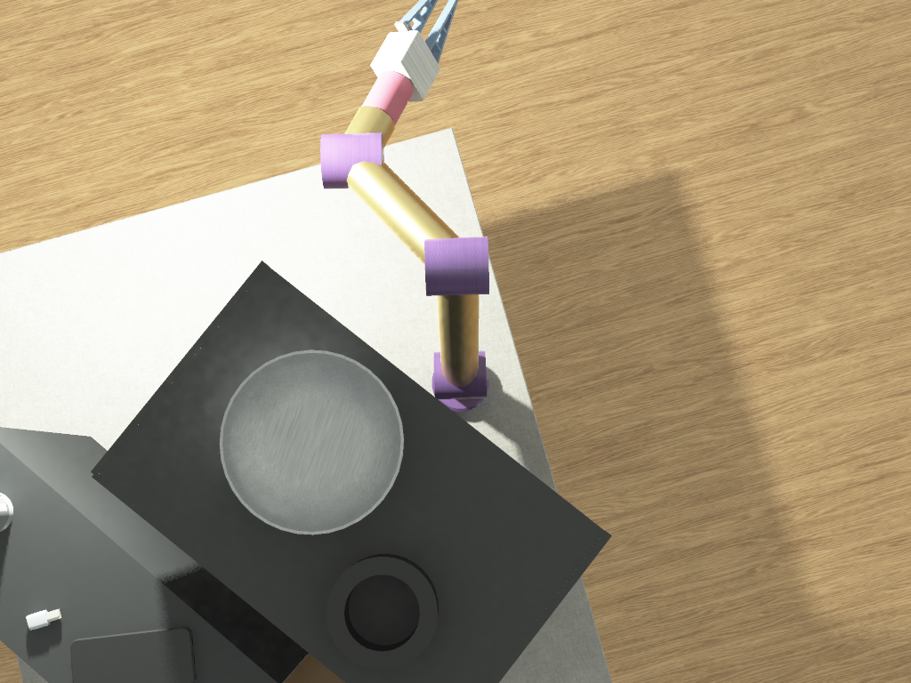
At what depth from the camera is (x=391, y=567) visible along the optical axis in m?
1.330

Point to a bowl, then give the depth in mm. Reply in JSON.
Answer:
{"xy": [311, 442], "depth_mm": 1387}

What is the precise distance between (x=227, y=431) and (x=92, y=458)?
67.5 centimetres

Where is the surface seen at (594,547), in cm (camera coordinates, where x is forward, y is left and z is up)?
(137.8, -14.6, -21.5)

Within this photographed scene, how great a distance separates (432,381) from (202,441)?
0.722 meters

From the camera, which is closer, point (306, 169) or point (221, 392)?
point (221, 392)

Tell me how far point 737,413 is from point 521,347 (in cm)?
49.4

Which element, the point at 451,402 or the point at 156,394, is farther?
the point at 451,402

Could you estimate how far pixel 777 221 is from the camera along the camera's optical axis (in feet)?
9.579

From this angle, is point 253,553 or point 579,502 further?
point 579,502

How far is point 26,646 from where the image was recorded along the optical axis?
158.8cm

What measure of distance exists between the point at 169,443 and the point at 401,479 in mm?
249

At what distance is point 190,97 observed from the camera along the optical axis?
2.956 m

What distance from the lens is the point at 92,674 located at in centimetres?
157.6

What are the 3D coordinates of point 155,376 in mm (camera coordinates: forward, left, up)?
(2111, 481, -56)

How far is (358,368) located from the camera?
4.457 ft

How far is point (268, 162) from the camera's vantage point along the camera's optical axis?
2.940 m

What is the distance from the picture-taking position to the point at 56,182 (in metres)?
2.938
